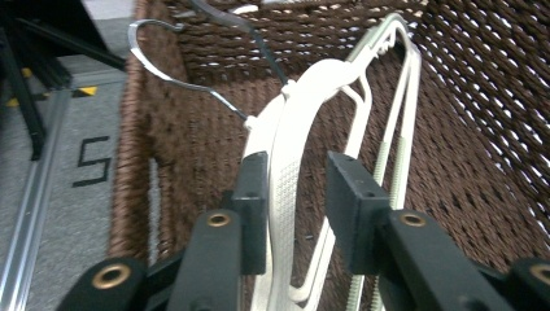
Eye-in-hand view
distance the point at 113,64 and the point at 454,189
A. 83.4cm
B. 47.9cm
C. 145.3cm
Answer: C.
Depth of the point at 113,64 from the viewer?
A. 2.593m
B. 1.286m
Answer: B.
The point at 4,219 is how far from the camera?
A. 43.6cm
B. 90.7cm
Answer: B.
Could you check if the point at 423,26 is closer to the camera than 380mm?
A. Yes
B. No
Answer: A.
